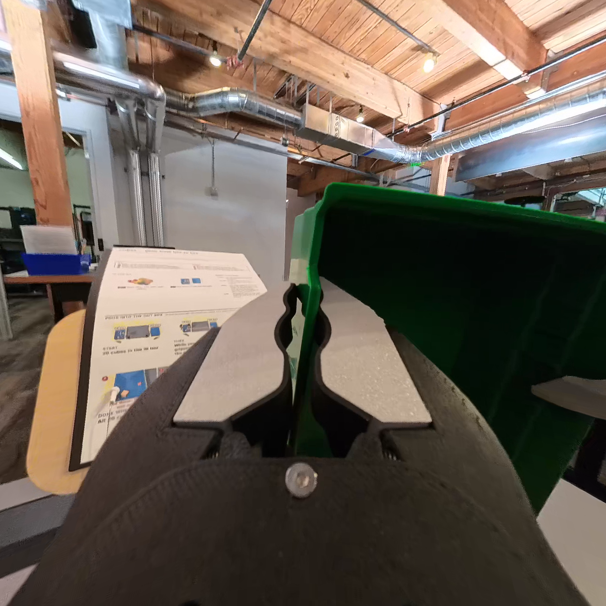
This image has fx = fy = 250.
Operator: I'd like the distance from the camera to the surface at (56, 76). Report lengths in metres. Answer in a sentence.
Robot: The z-distance from the camera to the surface at (56, 76) is 2.06m.
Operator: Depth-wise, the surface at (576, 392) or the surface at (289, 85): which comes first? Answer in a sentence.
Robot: Comparing the surface at (576, 392) and the surface at (289, 85), the smaller distance from the camera belongs to the surface at (576, 392).
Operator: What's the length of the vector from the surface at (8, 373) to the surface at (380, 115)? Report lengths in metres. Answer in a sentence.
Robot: Measured point to point, the surface at (8, 373) and the surface at (380, 115) are 5.70m apart.
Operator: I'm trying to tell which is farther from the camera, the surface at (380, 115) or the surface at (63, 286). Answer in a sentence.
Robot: Measured from the camera, the farther of the surface at (380, 115) and the surface at (63, 286) is the surface at (380, 115).
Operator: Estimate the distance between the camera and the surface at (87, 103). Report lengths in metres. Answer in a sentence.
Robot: Along the camera's viewing axis, the surface at (87, 103) is 2.89m out.
